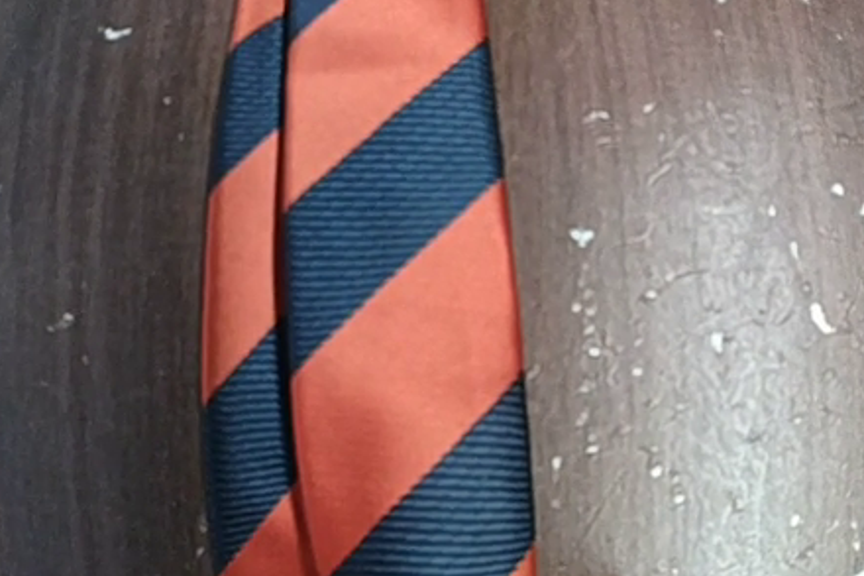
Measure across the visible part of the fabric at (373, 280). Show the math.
Actual size ~ 5.0 cm
Opposite edges: (205, 288), (513, 274)
Apparent size = sqrt((513 - 205)**2 + (288 - 274)**2) = 308 px
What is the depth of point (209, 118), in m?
0.117
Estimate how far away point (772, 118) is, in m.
0.110
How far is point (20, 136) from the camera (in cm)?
12.0
